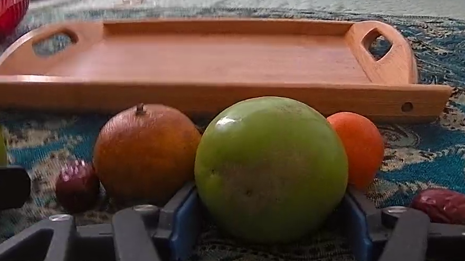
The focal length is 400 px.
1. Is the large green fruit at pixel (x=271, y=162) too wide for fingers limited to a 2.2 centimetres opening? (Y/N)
Y
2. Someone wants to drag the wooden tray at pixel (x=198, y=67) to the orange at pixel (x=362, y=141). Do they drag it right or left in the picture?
right
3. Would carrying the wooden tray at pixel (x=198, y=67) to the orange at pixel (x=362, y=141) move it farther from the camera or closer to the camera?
closer
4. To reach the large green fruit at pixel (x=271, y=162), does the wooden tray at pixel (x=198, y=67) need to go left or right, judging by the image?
right
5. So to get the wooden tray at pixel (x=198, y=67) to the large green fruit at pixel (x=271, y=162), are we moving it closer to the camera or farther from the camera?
closer
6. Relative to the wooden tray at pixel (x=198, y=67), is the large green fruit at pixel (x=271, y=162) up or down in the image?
down
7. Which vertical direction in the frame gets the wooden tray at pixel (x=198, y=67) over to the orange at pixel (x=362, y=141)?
down
